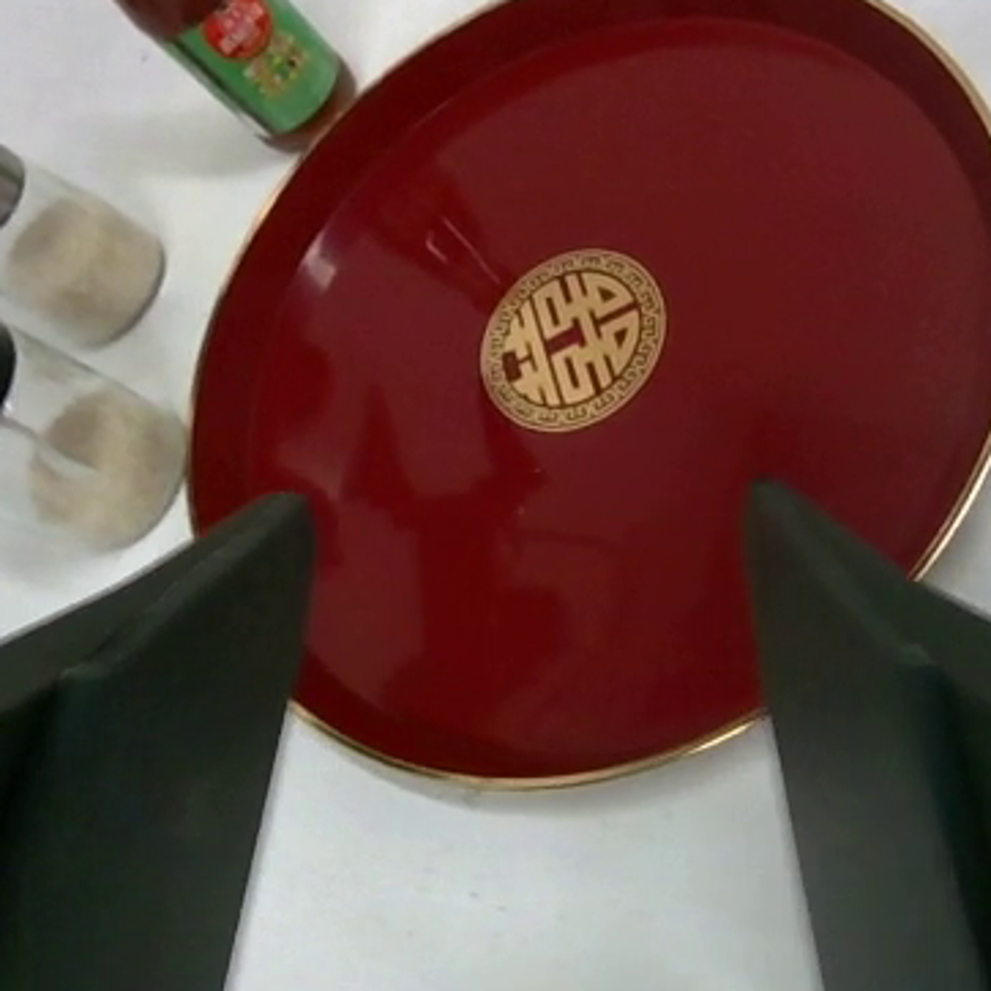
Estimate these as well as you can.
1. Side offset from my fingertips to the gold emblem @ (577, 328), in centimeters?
Just about 1.2 centimeters right.
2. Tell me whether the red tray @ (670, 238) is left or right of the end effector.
Pretty sure it's right.
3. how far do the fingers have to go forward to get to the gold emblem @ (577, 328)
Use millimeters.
Still 174 millimeters.
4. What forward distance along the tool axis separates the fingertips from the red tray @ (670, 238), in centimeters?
Roughly 19.8 centimeters.
